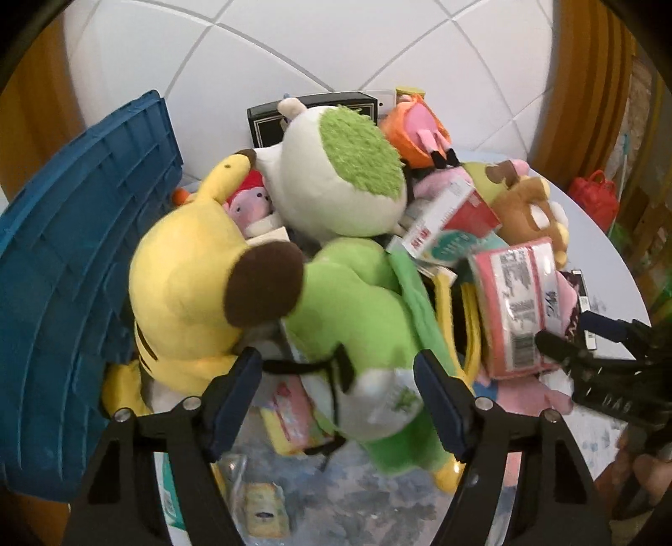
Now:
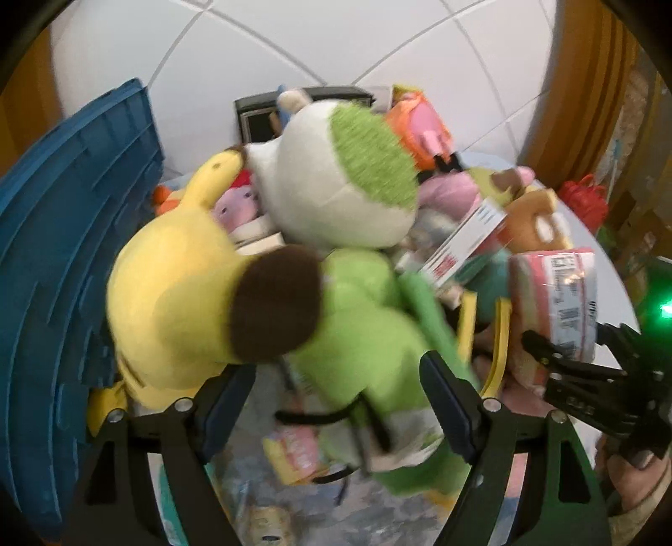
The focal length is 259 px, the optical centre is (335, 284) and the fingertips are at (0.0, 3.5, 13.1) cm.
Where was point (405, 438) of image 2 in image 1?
[385, 401]
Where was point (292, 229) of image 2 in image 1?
[295, 221]
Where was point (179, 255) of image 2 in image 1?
[190, 243]
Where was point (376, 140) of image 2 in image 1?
[359, 138]
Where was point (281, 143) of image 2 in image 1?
[283, 145]
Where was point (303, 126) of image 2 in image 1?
[299, 129]
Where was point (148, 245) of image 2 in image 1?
[164, 234]
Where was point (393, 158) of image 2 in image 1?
[376, 152]
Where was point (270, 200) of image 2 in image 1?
[277, 197]
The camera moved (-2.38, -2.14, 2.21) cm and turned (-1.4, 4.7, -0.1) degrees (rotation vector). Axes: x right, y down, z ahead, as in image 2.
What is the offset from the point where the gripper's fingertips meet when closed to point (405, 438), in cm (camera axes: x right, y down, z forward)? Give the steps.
Match in image 1: (385, 401)
Lens distortion: too large to triangulate
Depth by eye ≈ 11.2 cm
Right of the camera ≈ 3.6 cm
Down from the camera ≈ 7.9 cm
Offset = (right, down, depth) − fingertips = (3.6, 7.9, 11.2) − (0.0, 3.5, 13.1) = (3.6, 4.4, -1.9) cm
Would closing now pinch that exact spot? no
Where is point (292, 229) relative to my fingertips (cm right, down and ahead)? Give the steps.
Match in image 1: (295, 221)
Lens distortion: small
Without the rotation = (295, 221) rotated by (1.4, -4.7, 0.1) degrees = (273, 213)
Shift in x = 273 − 292 = -19 px
Pixels from centre = 273 − 335 = -62 px
Depth = (focal length × move right − pixels from centre × move ahead) ÷ shift = (259 × (-2.38) − (-62) × 2.21) ÷ (-19) = (-616.42 − (-137.02)) ÷ (-19) = -479.4 ÷ (-19) = 25.2 cm
Right of the camera ≈ -4.3 cm
Down from the camera ≈ -5.5 cm
Offset = (right, down, depth) − fingertips = (-4.3, -5.5, 25.2) − (0.0, 3.5, 13.1) = (-4.3, -9.0, 12.1) cm
Would closing now pinch that exact spot? no
